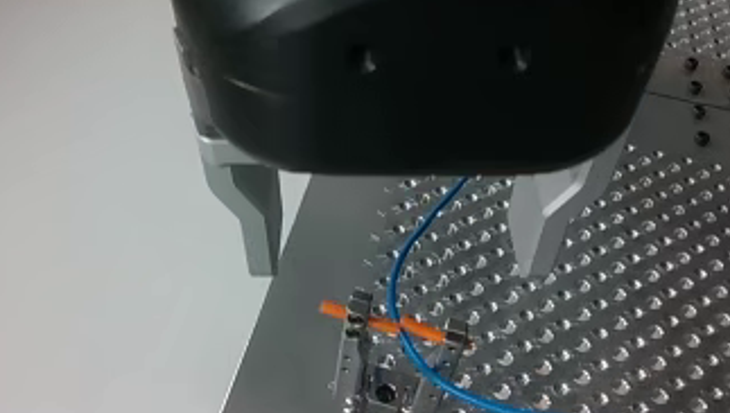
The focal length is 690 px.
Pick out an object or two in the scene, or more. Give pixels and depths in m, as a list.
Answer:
- small orange bar (376, 326): 0.182 m
- clip (385, 389): 0.213 m

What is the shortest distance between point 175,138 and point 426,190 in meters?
0.176

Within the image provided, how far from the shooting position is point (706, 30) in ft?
1.951

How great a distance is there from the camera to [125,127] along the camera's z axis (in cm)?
47.4

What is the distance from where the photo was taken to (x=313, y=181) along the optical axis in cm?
43.5

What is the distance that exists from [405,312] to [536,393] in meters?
0.079

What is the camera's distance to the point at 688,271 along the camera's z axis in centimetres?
41.6

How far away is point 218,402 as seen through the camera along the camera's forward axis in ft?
1.111

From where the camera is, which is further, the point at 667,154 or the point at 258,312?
the point at 667,154

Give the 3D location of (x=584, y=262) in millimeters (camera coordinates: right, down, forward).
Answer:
(132, 34, 418)

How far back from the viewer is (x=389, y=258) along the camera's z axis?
1.312 ft

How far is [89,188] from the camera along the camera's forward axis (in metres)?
0.432

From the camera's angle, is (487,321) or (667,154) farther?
(667,154)

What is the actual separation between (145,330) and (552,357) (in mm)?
218

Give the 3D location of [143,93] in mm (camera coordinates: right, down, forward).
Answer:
(-161, -82, 500)

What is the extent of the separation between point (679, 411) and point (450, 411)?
118mm

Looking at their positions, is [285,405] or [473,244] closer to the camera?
[285,405]

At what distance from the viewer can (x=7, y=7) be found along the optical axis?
560mm
